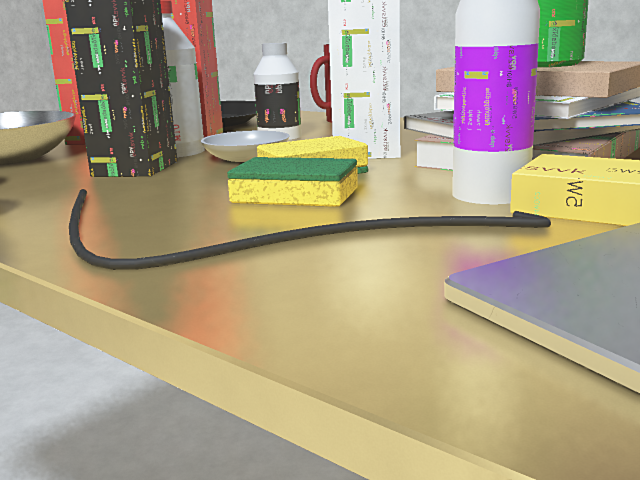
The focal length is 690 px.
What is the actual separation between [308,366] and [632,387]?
0.13m

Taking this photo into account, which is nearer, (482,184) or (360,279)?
(360,279)

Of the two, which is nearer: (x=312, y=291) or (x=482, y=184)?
(x=312, y=291)

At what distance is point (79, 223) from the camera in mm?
515

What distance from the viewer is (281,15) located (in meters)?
3.34

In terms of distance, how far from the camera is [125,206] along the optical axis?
558 millimetres

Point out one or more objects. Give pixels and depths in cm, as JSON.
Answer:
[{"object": "bowl", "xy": [241, 139], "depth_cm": 76.6}, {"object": "sponge", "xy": [293, 181], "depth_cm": 53.2}]

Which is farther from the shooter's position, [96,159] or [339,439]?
[96,159]

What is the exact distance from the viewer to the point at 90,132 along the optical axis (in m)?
0.66

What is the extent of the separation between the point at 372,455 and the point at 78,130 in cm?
71.4

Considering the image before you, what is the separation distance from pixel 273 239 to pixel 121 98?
284 millimetres

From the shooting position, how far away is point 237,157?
69.6 centimetres

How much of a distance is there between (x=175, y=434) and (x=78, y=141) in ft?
2.67

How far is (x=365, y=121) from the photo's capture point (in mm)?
688

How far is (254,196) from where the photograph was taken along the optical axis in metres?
0.54

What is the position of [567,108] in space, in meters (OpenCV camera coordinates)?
(0.207, -0.110, 0.573)

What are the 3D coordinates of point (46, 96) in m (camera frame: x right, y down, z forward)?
(-1.577, -0.827, 3.956)

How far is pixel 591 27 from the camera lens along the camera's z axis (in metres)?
2.85
